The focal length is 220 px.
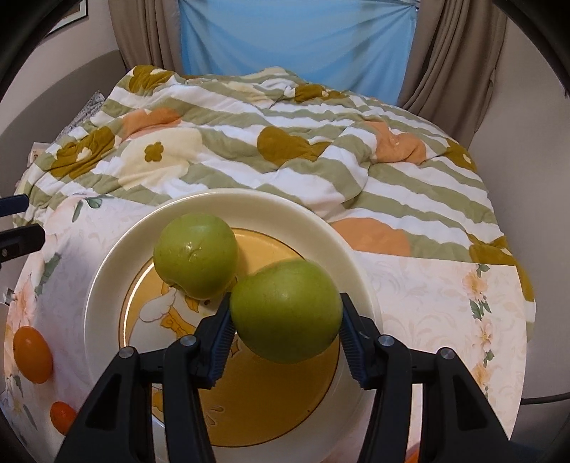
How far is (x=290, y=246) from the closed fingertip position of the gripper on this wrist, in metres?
0.05

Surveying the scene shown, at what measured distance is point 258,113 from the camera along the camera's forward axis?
0.58 metres

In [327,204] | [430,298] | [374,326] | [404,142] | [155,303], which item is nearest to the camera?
[374,326]

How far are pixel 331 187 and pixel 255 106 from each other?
0.50 m

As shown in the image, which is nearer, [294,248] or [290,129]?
[294,248]

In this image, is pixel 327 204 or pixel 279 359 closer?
pixel 279 359

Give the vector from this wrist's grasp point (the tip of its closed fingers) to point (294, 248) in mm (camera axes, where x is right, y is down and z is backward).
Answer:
(5, -32, -34)

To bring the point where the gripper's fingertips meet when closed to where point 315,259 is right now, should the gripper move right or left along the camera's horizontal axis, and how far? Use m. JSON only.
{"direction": "right", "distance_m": 0.020}

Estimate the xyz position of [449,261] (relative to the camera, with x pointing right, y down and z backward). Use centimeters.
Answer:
(17.4, 1.9, -18.5)

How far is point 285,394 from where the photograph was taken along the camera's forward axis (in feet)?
0.37

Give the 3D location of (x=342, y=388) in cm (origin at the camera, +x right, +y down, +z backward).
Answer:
(3.4, 8.7, -10.7)

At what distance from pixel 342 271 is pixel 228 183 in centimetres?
38.8

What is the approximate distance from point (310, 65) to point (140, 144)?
0.99m

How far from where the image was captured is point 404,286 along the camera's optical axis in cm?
16.9

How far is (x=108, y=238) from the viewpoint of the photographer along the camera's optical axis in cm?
17.2

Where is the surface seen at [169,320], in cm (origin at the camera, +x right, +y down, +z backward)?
(-8.3, 5.5, -13.4)

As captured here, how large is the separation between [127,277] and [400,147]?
0.70 meters

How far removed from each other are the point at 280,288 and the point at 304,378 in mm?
77

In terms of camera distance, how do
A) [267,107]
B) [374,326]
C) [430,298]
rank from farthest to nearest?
[267,107]
[430,298]
[374,326]

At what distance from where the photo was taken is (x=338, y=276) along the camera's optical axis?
0.461 ft

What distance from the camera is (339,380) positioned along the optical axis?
4.46 inches

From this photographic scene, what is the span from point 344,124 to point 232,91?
40.2 cm

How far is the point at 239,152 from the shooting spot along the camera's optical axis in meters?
0.51

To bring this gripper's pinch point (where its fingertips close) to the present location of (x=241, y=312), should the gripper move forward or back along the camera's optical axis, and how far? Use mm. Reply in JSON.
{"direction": "back", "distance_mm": 42}

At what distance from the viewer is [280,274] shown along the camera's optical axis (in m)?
0.09

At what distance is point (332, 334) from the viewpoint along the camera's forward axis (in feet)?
0.28

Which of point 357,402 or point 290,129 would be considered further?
point 290,129
